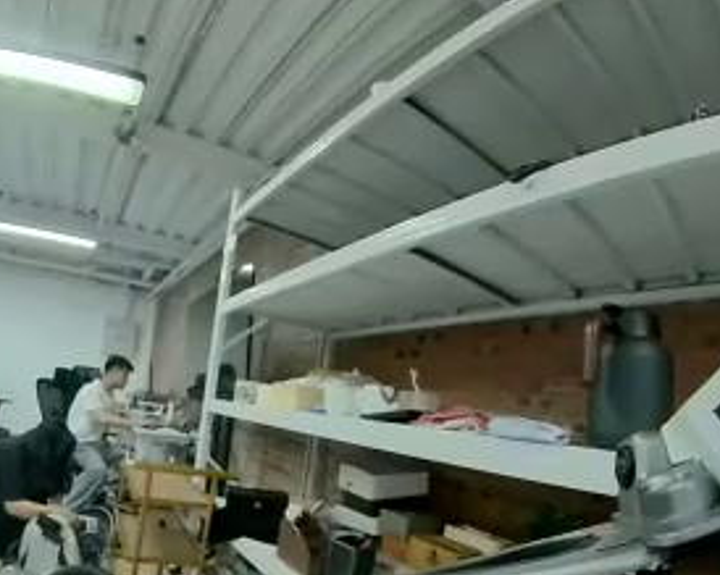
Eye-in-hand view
Q: Is it the point at <214, 161> or the point at <403, 166> that's farther from the camera?
A. the point at <214, 161> B. the point at <403, 166>
A: A.
Q: What's the distance to the point at <298, 74> from the camera position?
A. 0.36 m B. 2.26 m C. 0.66 m D. 1.22 m
A: B.
Q: which of the point at <411, 132> and the point at <592, 466> does the camera see from farther away
A. the point at <411, 132> B. the point at <592, 466>
A: A.
Q: Camera-to-point at <190, 492> range?
A. 0.34 m B. 1.11 m C. 0.62 m
A: B.
Q: Estimate the distance that separates the point at <298, 74> and the point at <450, 290>.
A. 0.96 m B. 3.05 m C. 0.54 m D. 1.71 m
A: D.
